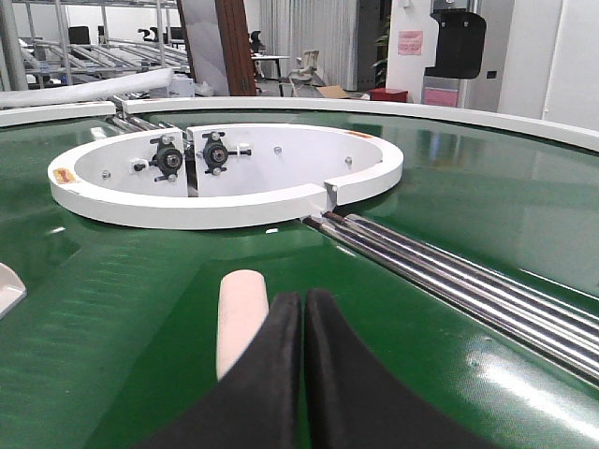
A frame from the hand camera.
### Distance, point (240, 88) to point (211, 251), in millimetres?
about 1582mm

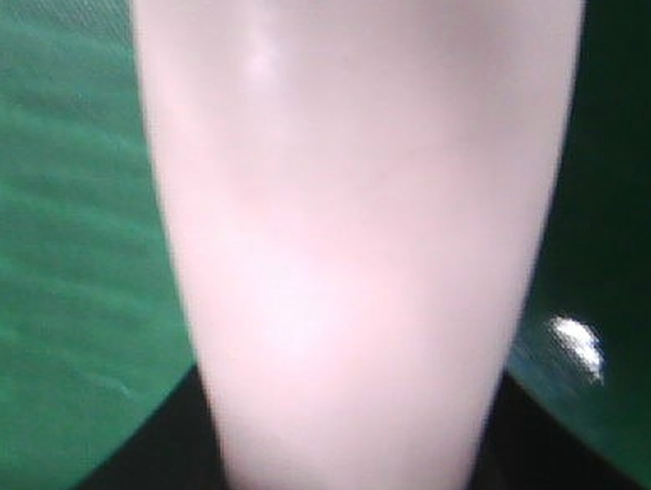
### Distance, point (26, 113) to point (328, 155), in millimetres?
about 130mm

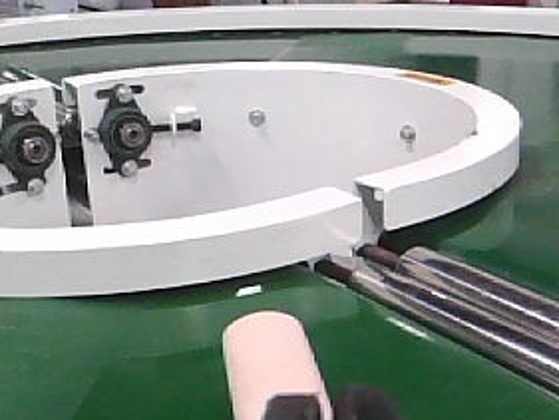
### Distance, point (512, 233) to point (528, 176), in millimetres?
about 150mm

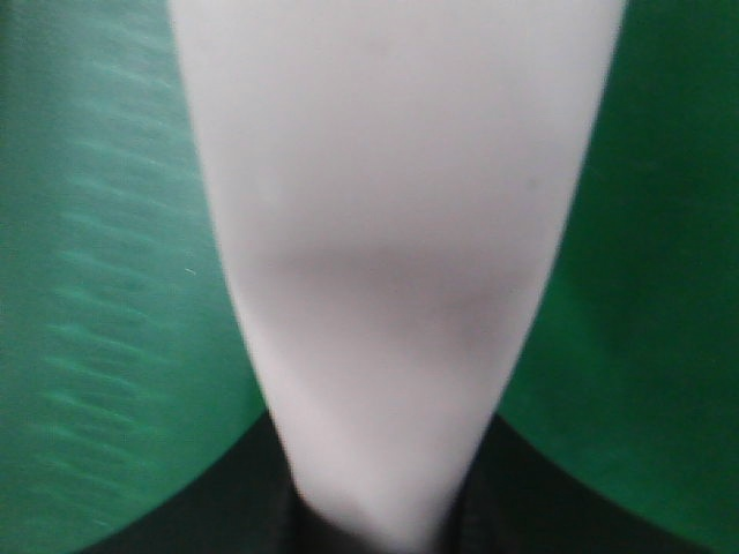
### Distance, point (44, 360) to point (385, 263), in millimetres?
about 302mm

